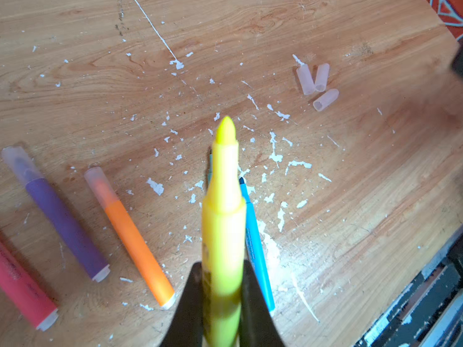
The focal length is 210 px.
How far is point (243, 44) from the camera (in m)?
0.285
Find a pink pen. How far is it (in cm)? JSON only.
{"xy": [36, 306], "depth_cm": 15.6}
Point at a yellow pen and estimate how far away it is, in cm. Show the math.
Location: (223, 204)
Endpoints: (202, 231), (244, 231)
Size in pixels = 244 - 202 = 42 px
Actual size ~ 1.3 cm
Distance = focal length * actual size / size in pixels = 210 * 1.3 / 42 = 6.5 cm
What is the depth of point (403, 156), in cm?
29.8
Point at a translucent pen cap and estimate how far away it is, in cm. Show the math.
Location: (15, 156)
Endpoints: (7, 147), (32, 180)
Size in pixels = sqrt((32 - 7)**2 + (180 - 147)**2) = 41 px
Actual size ~ 3.7 cm
Distance = focal length * actual size / size in pixels = 210 * 3.7 / 41 = 19.0 cm
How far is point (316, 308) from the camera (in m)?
0.214
